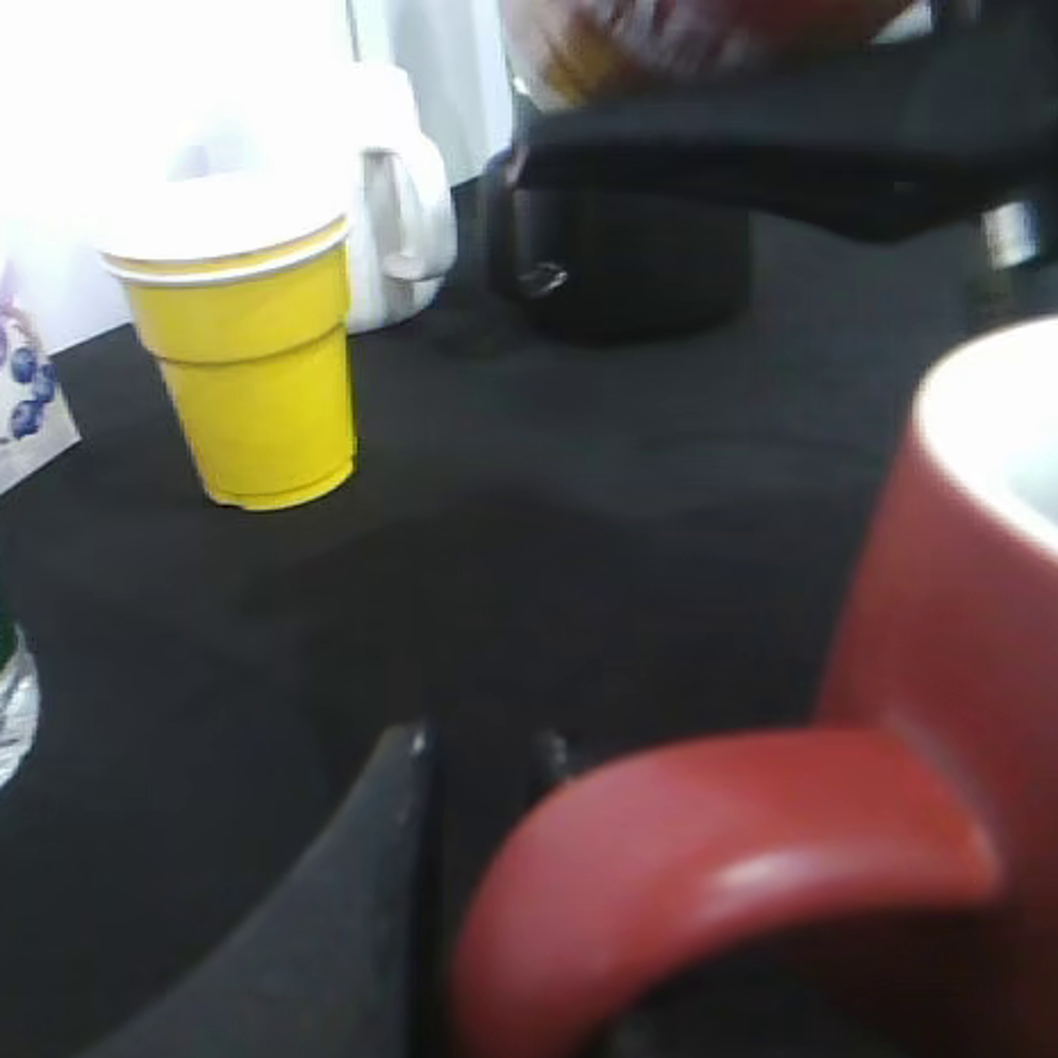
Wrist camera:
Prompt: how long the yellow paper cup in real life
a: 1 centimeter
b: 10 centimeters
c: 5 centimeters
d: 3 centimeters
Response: b

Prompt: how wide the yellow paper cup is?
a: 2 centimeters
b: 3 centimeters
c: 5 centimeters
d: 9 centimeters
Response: c

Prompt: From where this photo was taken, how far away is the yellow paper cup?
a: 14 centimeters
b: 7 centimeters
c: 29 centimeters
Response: c

